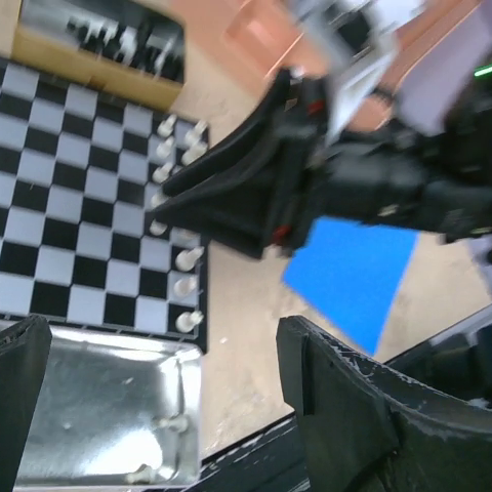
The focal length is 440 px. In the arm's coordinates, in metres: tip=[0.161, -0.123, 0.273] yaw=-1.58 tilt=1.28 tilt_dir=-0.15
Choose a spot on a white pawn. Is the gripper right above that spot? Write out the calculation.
White pawn: pixel (190, 320)
Spot straight below the gripper: (44, 396)
Gap right in the image ≈ 0.126 m
Gap up in the image ≈ 0.076 m
Image right, in the arm's axes = (cos(yaw), sin(yaw)) = (cos(-1.58), sin(-1.58)) = (-0.009, -1.000)
Image up, in the arm's axes = (-sin(yaw), cos(yaw)) = (1.000, -0.009)
Move = gap right · image right + gap up · image up = 0.126 · (-0.009, -1.000) + 0.076 · (1.000, -0.009) = (0.075, -0.127) m
Target = tip + move = (0.161, -0.123) + (0.075, -0.127) = (0.236, -0.250) m
Distance to move = √(0.075² + (-0.127)²) = 0.147 m
Lined up (within 0.02 m)? 0.147 ≥ 0.02, so no
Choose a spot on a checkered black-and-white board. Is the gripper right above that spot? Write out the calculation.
Checkered black-and-white board: pixel (27, 240)
Spot straight below the gripper: (44, 396)
Gap right in the image ≈ -0.034 m
Gap up in the image ≈ 0.131 m
Image right, in the arm's axes = (cos(yaw), sin(yaw)) = (cos(-1.58), sin(-1.58)) = (-0.009, -1.000)
Image up, in the arm's axes = (-sin(yaw), cos(yaw)) = (1.000, -0.009)
Move = gap right · image right + gap up · image up = -0.034 · (-0.009, -1.000) + 0.131 · (1.000, -0.009) = (0.131, 0.033) m
Target = tip + move = (0.161, -0.123) + (0.131, 0.033) = (0.292, -0.090) m
Distance to move = √(0.131² + 0.033²) = 0.135 m
Lined up (within 0.02 m)? 0.135 ≥ 0.02, so no
